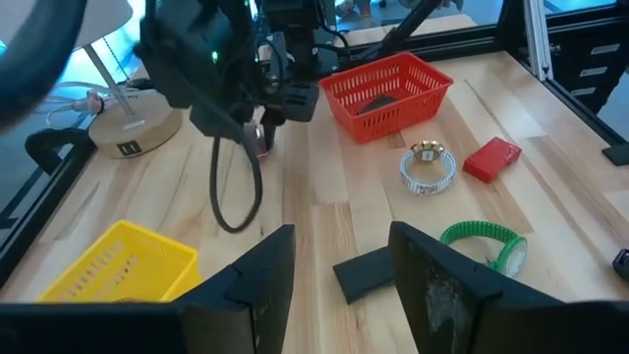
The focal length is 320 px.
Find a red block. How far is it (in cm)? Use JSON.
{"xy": [496, 155], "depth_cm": 36.9}
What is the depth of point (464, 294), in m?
0.063
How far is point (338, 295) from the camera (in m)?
0.297
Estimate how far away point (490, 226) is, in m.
0.304
